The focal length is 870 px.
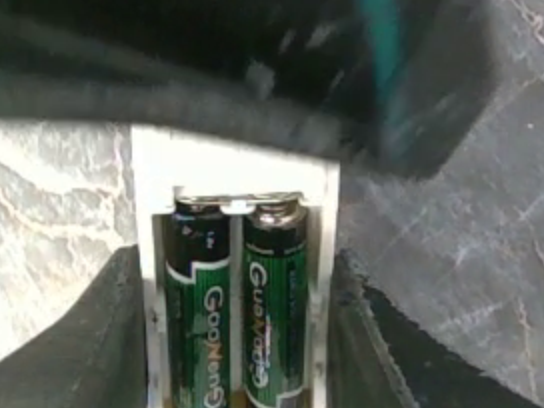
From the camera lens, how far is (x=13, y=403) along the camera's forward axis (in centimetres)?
8.2

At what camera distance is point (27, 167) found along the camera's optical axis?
0.163m

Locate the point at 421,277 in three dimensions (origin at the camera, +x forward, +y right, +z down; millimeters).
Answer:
(166, 28, 14)

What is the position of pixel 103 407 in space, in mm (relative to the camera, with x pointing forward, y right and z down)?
(82, -16, 19)

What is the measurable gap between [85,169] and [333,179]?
58 millimetres

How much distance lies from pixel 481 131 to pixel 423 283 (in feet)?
0.101

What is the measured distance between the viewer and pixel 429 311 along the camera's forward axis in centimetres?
16.8

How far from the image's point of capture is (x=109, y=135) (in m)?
0.161

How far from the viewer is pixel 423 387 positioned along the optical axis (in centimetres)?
8.8

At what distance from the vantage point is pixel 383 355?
97mm

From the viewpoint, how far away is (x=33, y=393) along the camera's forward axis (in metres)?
0.085

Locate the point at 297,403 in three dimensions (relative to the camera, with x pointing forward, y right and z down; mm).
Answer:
(144, 4, 33)

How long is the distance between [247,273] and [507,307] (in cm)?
6.1

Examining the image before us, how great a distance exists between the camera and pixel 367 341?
102 millimetres

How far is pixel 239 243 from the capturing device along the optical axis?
0.425 feet
